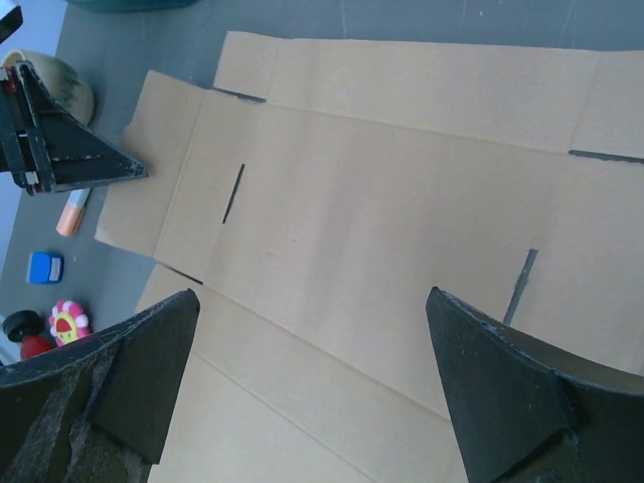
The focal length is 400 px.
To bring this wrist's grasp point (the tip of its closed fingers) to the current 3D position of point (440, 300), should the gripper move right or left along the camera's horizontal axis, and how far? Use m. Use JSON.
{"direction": "right", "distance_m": 0.045}

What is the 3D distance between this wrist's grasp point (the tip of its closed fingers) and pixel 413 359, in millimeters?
146

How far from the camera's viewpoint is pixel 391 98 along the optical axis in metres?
0.30

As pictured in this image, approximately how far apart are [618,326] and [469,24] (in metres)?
0.22

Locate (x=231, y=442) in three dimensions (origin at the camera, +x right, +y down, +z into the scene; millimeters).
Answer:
(-77, 169, 336)

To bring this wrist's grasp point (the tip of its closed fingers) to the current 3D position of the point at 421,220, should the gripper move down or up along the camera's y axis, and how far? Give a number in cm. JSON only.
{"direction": "up", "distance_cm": 3.7}

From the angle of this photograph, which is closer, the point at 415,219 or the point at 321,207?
the point at 415,219

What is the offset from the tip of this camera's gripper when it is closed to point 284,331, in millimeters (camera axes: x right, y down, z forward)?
(-27, 51, 175)

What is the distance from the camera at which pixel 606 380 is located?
71 mm

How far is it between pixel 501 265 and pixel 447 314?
0.450ft

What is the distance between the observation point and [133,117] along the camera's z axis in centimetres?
48.0

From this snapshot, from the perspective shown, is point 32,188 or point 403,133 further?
point 32,188

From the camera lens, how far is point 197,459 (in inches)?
13.93

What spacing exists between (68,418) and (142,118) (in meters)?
0.47

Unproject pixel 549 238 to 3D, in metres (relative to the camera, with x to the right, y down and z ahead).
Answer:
(0.136, -0.004, 0.234)

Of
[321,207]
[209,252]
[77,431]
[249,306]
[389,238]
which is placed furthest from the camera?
[209,252]

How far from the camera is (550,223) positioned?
9.23 inches

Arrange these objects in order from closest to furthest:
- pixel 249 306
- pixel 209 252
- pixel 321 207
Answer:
pixel 321 207, pixel 249 306, pixel 209 252

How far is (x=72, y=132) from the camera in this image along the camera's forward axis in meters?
0.34

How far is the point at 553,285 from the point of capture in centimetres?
22.9

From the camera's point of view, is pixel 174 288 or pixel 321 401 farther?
pixel 174 288

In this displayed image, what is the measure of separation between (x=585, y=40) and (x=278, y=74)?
9.43 inches

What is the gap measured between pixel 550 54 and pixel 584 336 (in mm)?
173

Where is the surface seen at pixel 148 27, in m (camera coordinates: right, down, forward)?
(-0.216, -0.271, 0.486)

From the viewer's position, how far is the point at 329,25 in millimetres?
340

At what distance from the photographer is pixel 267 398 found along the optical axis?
0.32 m
